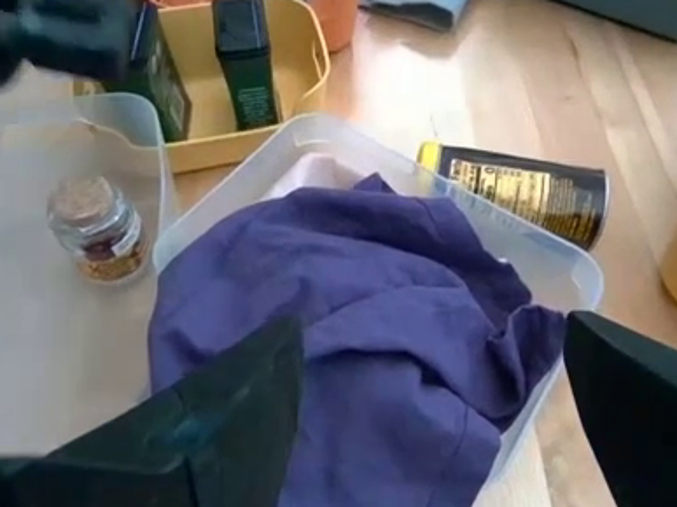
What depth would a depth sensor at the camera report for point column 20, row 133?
About 32.5 centimetres.
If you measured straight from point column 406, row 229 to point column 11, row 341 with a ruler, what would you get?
About 22.6 centimetres.
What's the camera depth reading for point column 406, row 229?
About 27.0 centimetres.
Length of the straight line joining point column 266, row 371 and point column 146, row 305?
About 27.0 centimetres.
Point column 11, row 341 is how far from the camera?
About 32.3 centimetres.
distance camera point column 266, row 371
About 8.2 centimetres.
